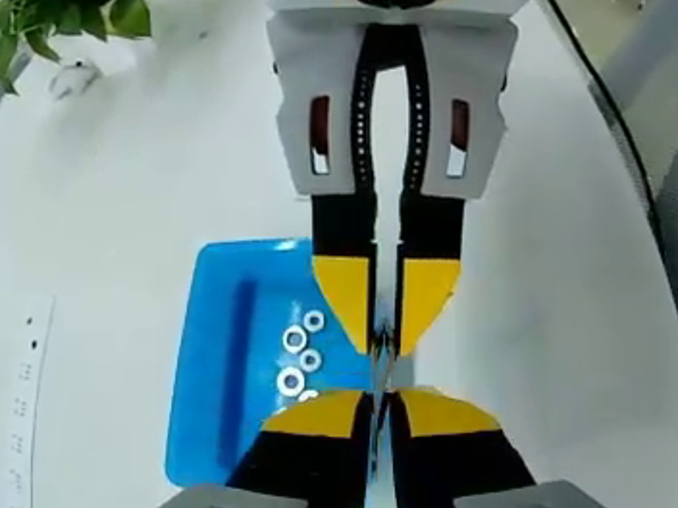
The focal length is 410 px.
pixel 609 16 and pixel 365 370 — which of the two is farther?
pixel 609 16

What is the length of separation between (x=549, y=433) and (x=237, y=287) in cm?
24.6

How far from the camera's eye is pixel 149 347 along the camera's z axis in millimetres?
315

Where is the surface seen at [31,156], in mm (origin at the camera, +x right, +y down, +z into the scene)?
(-519, -140, 522)

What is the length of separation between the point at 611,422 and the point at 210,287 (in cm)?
28.8

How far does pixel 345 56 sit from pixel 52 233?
464 mm

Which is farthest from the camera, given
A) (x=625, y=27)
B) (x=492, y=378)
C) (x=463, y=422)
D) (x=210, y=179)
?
(x=625, y=27)

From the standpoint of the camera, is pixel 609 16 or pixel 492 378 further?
pixel 609 16

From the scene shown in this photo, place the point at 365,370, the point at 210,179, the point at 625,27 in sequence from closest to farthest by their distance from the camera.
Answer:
the point at 365,370 < the point at 210,179 < the point at 625,27

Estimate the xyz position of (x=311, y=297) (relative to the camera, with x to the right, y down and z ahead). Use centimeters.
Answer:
(-2.1, 3.2, 29.9)

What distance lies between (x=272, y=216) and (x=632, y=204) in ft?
0.99

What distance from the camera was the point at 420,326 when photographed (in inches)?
6.14

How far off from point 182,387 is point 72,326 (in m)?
0.20

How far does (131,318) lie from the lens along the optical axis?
33.1cm

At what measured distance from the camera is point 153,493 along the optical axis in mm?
255

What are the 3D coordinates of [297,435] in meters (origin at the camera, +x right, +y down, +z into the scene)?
(-0.010, 0.042, 0.087)

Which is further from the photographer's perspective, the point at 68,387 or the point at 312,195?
the point at 68,387

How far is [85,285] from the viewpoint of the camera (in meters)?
0.36

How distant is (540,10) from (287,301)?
1.475 feet

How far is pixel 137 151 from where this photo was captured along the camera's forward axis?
1.433 ft

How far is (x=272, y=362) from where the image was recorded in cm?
28.3

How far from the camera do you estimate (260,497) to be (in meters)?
0.06

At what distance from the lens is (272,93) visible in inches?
16.54
